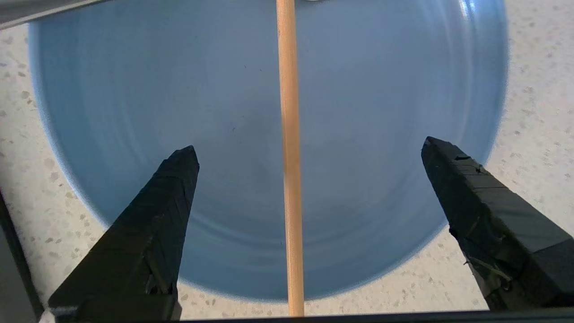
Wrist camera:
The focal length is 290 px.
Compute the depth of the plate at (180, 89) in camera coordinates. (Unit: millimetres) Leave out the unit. 140
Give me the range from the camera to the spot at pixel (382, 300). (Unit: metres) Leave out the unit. 0.190
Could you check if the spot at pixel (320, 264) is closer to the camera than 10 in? yes
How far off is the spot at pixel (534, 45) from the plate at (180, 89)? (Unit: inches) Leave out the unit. 8.5
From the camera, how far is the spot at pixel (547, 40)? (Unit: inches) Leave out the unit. 7.2
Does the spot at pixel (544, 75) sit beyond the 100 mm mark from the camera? yes
